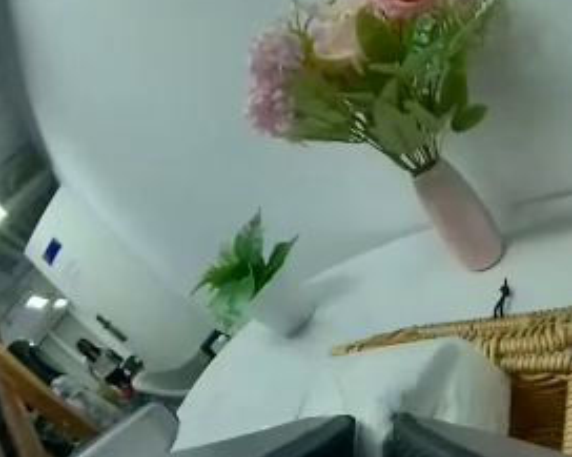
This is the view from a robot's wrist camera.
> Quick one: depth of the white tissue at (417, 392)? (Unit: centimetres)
10.0
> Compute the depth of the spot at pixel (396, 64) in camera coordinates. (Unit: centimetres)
20.1
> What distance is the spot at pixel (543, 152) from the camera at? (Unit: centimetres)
26.1
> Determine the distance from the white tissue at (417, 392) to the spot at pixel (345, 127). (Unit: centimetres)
23.0
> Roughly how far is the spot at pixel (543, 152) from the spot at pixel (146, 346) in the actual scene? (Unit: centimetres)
352.4
